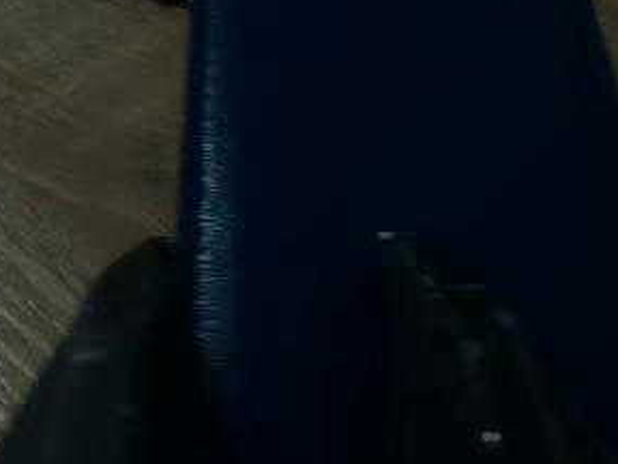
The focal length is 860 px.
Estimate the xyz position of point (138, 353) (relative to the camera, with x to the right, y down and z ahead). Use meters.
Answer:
(-0.016, 0.012, 0.083)

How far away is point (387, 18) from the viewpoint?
0.132 meters

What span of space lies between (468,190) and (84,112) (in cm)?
7.1

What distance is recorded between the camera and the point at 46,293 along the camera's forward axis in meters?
0.130

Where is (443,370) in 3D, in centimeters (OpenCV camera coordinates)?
(1.2, 1.3, 8.3)

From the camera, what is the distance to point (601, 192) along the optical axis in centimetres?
12.2

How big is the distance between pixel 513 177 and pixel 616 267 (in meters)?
0.017

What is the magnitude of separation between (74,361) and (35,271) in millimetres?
54

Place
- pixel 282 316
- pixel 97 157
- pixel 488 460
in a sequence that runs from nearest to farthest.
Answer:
pixel 488 460 < pixel 282 316 < pixel 97 157

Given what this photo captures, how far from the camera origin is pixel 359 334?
103 millimetres

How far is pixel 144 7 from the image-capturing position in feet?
0.545

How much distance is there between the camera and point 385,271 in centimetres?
10.6

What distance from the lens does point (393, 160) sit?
11.8 centimetres

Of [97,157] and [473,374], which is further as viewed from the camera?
[97,157]

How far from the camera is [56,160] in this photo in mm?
144

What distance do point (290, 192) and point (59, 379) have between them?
4.3 centimetres

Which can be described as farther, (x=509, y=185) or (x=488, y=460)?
(x=509, y=185)

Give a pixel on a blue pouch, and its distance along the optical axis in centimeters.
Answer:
(404, 187), 11.6 centimeters
